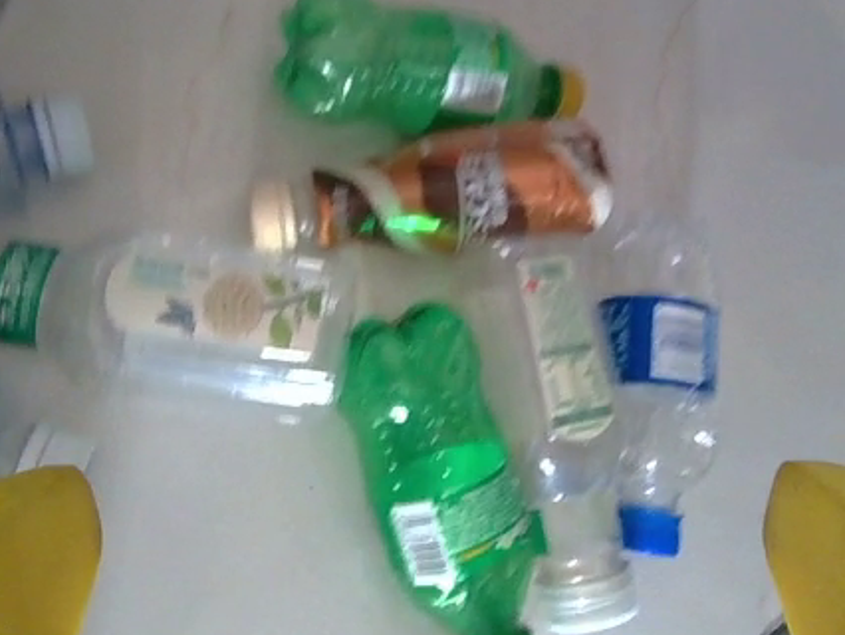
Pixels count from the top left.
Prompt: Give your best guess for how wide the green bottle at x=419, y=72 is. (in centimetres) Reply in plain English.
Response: The estimated width of the green bottle at x=419, y=72 is 5.9 centimetres.

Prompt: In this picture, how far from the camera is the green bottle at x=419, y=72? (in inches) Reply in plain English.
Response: The distance between the lens and the green bottle at x=419, y=72 is 13.9 inches.

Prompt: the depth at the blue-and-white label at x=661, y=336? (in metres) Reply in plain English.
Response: The distance from the camera to the blue-and-white label at x=661, y=336 is 0.350 metres.

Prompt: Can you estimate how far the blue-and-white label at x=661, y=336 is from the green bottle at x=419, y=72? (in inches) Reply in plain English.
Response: distance from the green bottle at x=419, y=72 to the blue-and-white label at x=661, y=336 is roughly 6.3 inches

